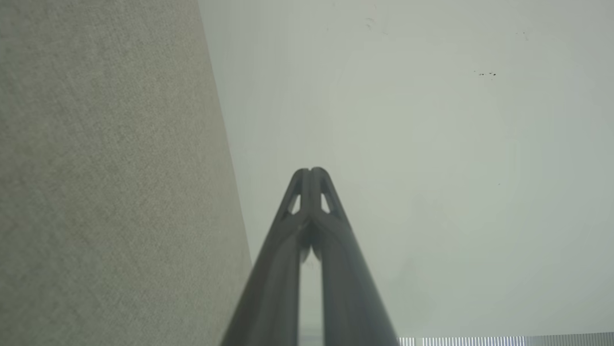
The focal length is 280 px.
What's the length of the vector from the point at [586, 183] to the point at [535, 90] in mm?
It comes to 271 mm.

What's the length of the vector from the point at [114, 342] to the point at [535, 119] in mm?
It comes to 715 mm.

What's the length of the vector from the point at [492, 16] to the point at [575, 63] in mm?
It comes to 187 mm.

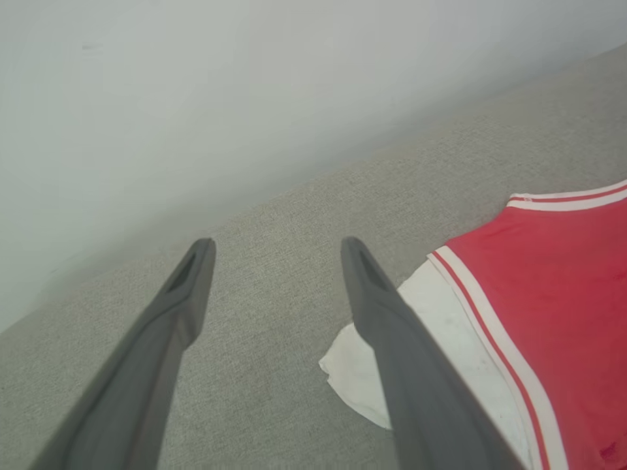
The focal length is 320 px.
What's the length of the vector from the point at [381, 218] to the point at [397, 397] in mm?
It comes to 253 mm.

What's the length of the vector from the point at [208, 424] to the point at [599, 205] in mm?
It comes to 366 mm.

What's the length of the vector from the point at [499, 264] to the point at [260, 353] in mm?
It comes to 201 mm.

